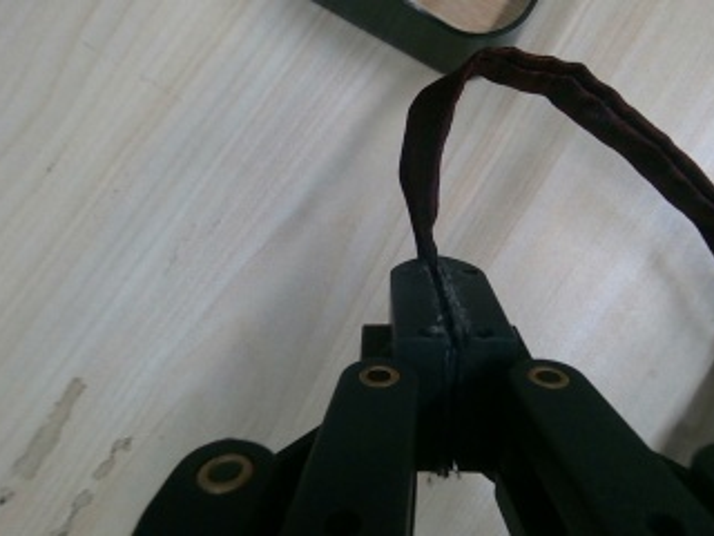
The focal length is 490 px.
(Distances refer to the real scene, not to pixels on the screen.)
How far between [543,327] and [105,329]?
0.15 m

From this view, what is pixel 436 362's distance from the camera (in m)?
0.08

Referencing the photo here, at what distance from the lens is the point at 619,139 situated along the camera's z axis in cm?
16.9

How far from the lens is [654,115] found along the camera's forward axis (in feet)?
0.56

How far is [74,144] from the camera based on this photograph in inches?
7.26

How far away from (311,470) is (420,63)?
6.24 inches

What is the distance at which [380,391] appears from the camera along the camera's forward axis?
7.2 cm

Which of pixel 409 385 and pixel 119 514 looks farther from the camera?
pixel 119 514

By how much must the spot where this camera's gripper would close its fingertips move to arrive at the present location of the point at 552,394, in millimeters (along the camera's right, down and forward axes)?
(11, 11, -44)

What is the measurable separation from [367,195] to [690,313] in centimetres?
12.3

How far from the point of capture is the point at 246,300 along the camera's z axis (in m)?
0.17

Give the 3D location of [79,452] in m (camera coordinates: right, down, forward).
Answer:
(-0.097, 0.065, 0.176)

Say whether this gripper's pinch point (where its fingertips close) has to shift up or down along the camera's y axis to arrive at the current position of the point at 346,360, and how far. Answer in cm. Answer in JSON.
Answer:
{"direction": "down", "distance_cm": 2.5}

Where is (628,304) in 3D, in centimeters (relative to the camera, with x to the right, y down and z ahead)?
(9.6, 1.3, 16.5)

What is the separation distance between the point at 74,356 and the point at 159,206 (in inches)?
2.39

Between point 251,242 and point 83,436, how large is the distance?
0.294 ft

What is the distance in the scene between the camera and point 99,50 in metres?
0.19

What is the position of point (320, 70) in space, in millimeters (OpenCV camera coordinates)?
(-13, -73, 180)

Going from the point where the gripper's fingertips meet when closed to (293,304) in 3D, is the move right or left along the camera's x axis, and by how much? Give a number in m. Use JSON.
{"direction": "left", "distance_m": 0.040}

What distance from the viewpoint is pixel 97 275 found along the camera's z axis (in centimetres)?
18.0

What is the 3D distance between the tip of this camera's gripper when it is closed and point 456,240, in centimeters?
6.4

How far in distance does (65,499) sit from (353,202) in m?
0.14

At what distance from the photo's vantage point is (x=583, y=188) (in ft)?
0.56

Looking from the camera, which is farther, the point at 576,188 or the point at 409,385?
the point at 576,188
